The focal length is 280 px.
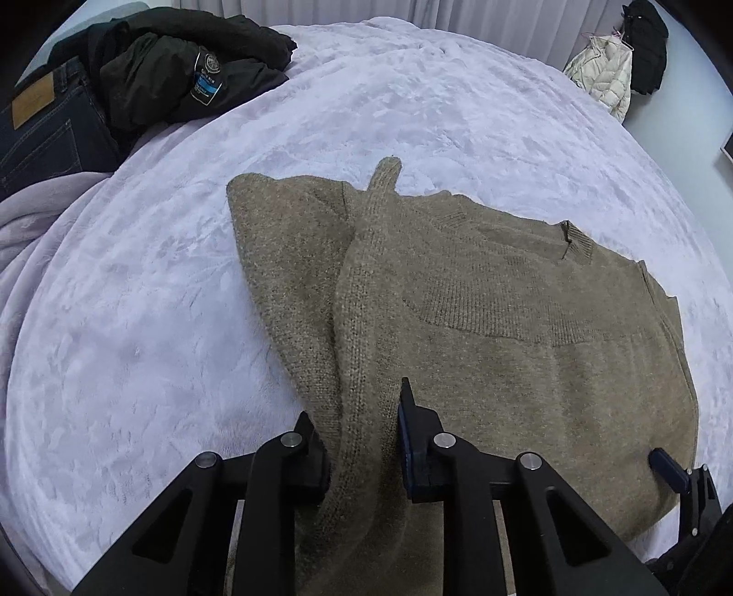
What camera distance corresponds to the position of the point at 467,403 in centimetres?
14.6

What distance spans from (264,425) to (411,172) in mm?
239

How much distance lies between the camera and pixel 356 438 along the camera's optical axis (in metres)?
0.091

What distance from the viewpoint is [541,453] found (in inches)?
5.16

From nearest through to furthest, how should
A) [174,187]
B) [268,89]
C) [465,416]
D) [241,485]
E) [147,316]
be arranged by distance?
[241,485]
[465,416]
[147,316]
[174,187]
[268,89]

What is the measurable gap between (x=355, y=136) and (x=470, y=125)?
6.37 inches

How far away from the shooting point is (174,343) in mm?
164

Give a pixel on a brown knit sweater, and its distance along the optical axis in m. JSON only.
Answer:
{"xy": [527, 330], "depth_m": 0.170}

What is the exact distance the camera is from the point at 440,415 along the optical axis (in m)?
0.142

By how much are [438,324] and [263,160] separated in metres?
0.236

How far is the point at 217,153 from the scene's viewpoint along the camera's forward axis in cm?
26.2

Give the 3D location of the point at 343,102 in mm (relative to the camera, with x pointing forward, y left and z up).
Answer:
(293, 33, 274)

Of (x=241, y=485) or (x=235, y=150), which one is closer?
(x=241, y=485)

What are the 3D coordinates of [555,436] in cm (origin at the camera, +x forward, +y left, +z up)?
(13.6, -11.7, -7.7)

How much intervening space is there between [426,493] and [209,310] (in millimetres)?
178

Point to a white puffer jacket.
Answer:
(604, 74)

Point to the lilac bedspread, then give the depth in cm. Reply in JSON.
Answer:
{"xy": [137, 321], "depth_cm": 16.7}

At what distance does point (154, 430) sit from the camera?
0.444 feet

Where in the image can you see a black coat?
(648, 46)

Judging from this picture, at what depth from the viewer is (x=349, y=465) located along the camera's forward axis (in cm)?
8.6

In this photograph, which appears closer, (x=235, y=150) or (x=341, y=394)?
(x=341, y=394)
